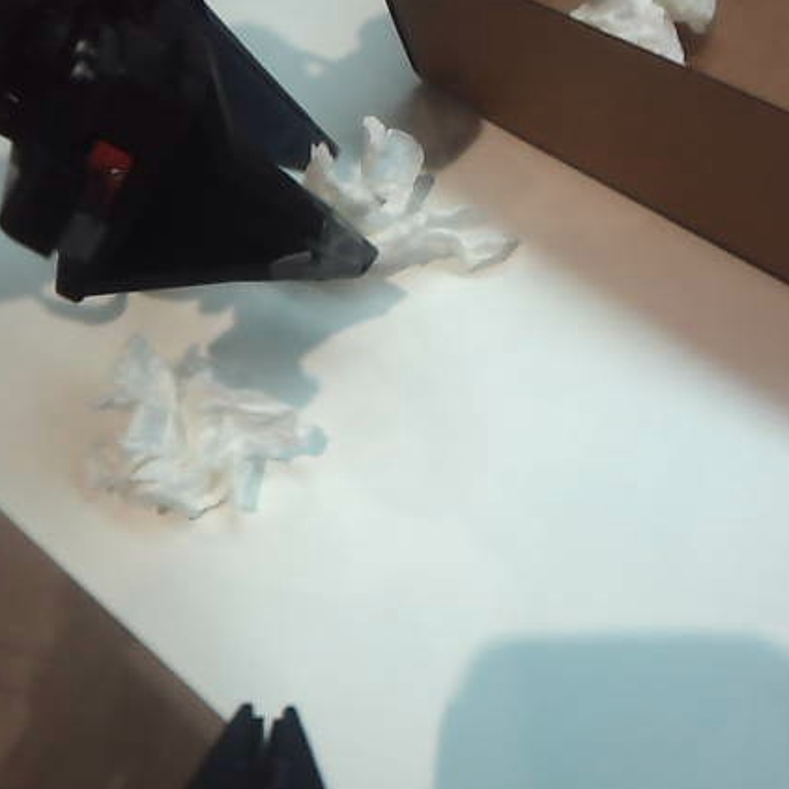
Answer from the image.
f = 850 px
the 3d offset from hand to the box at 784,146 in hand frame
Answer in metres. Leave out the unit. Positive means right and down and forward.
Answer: [0.099, -0.034, 0.125]
